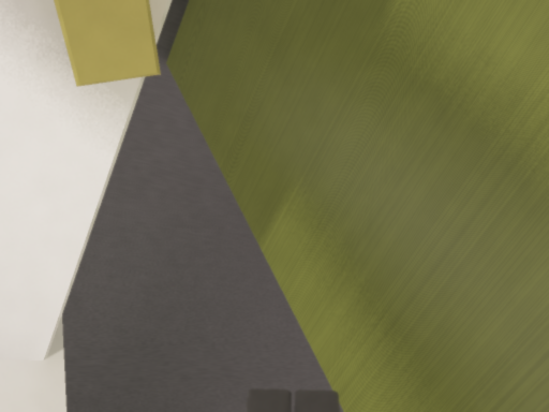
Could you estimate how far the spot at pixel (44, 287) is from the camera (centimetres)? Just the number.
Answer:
27.6
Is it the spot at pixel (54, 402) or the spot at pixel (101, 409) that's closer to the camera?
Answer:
spot at pixel (54, 402)
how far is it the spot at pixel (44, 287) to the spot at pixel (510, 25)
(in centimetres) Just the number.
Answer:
33.9
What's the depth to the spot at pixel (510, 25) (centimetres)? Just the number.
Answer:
34.2
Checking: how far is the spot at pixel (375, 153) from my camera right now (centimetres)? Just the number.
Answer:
43.4
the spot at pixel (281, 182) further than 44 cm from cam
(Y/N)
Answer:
Y
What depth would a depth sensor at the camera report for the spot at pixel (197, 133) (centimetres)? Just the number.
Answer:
110.9
